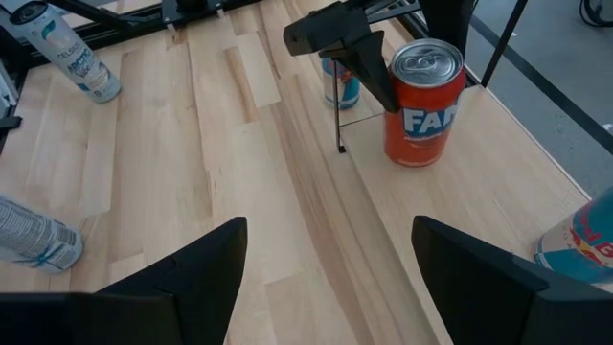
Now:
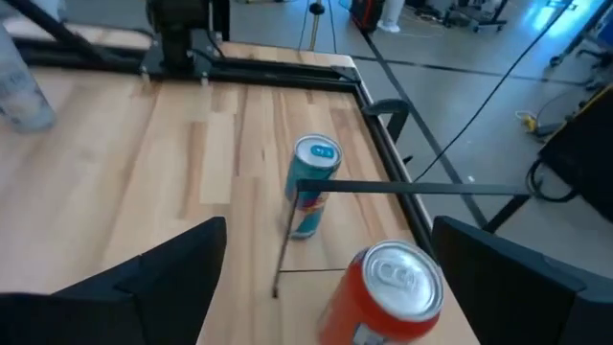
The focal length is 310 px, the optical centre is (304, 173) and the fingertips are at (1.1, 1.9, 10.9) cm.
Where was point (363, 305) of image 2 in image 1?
[399, 94]
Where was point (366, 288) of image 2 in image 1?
[399, 79]
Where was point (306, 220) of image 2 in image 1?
[347, 89]
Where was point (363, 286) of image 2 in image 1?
[396, 79]
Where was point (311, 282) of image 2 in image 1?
[366, 130]
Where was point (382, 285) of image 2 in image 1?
[411, 75]
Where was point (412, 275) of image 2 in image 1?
[432, 58]
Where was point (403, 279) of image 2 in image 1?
[426, 66]
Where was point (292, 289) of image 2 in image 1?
[353, 139]
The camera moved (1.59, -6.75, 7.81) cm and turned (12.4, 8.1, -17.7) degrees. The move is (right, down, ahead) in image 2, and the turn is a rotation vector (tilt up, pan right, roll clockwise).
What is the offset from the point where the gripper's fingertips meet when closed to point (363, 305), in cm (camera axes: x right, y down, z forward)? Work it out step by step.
In image 1: (399, 94)
Lens distortion: small
Without the rotation = (399, 94) rotated by (-12.4, -8.1, 17.7) degrees = (360, 187)
Parallax in y = 187 − 305 = -118 px
Pixels from centre = 187 − 173 = 14 px
Depth = (focal length × move down − pixels from centre × move ahead) / parallax = (310 × (-6.75) − 14 × 7.81) / (-118) = (-2092.5 − 109.34) / (-118) = -2201.84 / (-118) = 18.7 cm
Right of the camera = (x − centre x) × depth / focal length = (363 − 304) × 18.7 / 310 = 3.6 cm
Down from the camera = (y − centre y) × depth / focal length = (305 − 173) × 18.7 / 310 = 8.0 cm
Offset = (right, down, depth) − fingertips = (3.6, 8.0, 18.7) − (1.1, 1.9, 10.9) = (2.5, 6.1, 7.8) cm
Between the fingers? no
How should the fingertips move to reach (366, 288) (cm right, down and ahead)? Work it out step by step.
In image 1: (399, 79)
Lens distortion: small
Without the rotation = (399, 79) rotated by (-12.4, -8.1, 17.7) degrees = (363, 174)
Parallax in y = 174 − 288 = -114 px
Pixels from centre = 174 − 173 = 1 px
Depth = (focal length × move down − pixels from centre × move ahead) / parallax = (310 × (-6.75) − 1 × 7.81) / (-114) = (-2092.5 − 7.81) / (-114) = -2100.31 / (-114) = 18.4 cm
Right of the camera = (x − centre x) × depth / focal length = (366 − 304) × 18.4 / 310 = 3.7 cm
Down from the camera = (y − centre y) × depth / focal length = (288 − 173) × 18.4 / 310 = 6.8 cm
Offset = (right, down, depth) − fingertips = (3.7, 6.8, 18.4) − (1.1, 1.9, 10.9) = (2.6, 4.9, 7.5) cm
Between the fingers? no
